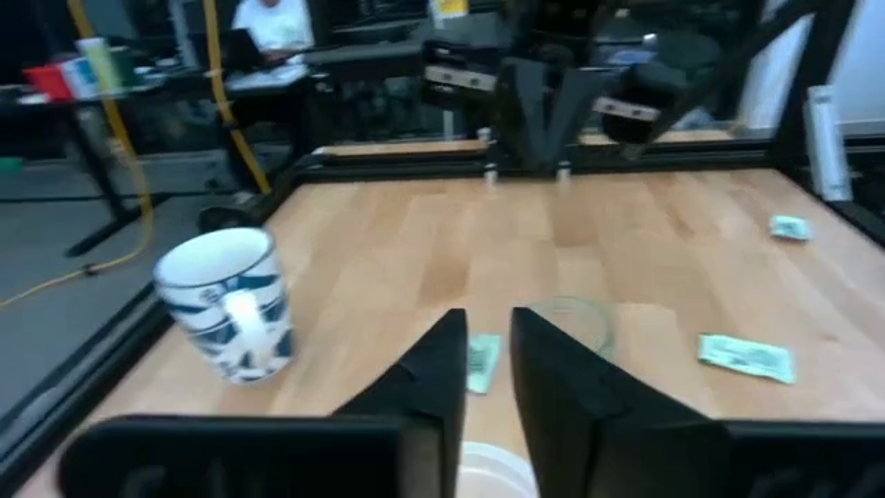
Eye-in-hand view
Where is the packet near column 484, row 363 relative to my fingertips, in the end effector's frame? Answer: 2.0 cm to the right / 15.3 cm down / 21.7 cm forward
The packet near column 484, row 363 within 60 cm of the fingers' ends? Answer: yes
